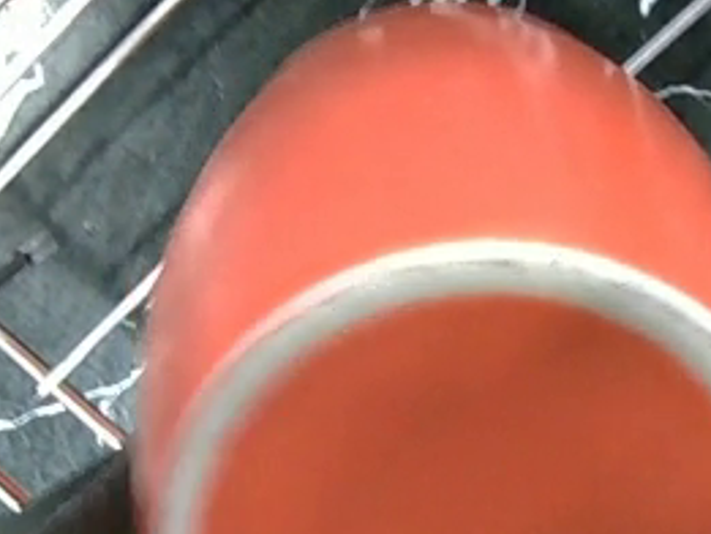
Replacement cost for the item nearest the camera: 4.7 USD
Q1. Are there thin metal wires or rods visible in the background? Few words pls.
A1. Yes, several thin rods.

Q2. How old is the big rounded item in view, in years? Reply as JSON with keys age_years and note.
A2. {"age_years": null, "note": "can't tell age from a photo"}

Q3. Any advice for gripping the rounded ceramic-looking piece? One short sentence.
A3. Grip it gently but firmly, since its smooth glossy surface could slip and it may chip if knocked.

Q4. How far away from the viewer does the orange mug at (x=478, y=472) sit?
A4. About 94 mm.

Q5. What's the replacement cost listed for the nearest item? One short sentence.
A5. The listed replacement cost is 4.7 USD.

